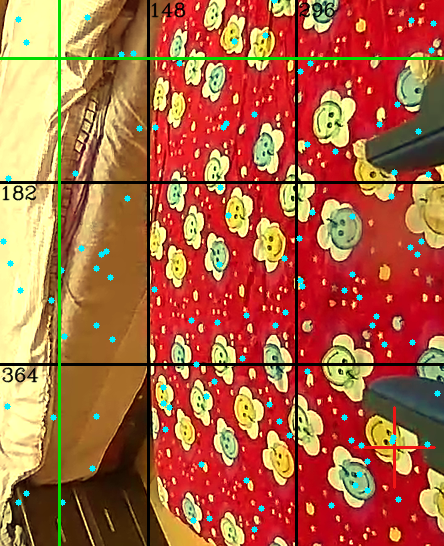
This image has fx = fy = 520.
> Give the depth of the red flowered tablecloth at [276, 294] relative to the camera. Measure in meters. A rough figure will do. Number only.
0.4
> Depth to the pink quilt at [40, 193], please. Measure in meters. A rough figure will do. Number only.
1.2
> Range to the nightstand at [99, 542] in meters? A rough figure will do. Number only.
1.7
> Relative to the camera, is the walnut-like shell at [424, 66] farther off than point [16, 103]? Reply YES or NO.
NO.
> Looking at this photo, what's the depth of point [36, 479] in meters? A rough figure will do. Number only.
1.7
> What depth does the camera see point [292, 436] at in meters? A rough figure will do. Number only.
0.4
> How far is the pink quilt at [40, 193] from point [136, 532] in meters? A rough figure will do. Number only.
1.3
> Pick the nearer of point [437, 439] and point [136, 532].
point [437, 439]
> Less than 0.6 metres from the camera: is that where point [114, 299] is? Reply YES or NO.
NO.
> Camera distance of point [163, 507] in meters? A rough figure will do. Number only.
1.8
